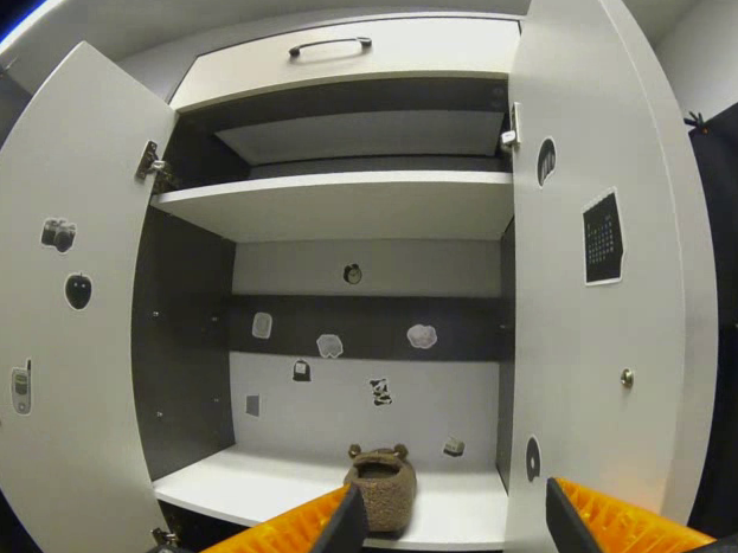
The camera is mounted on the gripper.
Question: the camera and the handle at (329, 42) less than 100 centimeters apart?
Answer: Yep

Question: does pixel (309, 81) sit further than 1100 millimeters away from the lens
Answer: Nope

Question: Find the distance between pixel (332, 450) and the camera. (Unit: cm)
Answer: Approximately 63.5 centimeters

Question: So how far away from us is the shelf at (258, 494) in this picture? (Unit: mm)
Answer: Approximately 440 millimeters

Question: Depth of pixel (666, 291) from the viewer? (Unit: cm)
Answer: Approximately 9.6 centimeters

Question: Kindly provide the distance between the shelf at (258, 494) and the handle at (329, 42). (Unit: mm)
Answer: Approximately 736 millimeters

